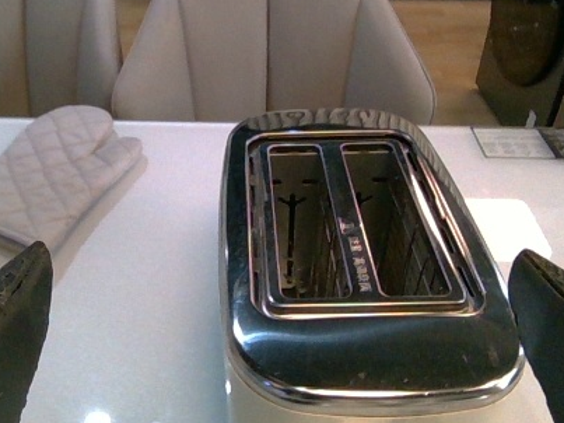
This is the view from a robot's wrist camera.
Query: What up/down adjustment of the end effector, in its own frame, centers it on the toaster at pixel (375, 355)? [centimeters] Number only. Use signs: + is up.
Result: -14.8
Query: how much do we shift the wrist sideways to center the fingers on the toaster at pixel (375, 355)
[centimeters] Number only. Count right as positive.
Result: +5.8
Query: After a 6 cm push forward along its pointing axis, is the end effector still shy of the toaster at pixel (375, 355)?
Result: Yes
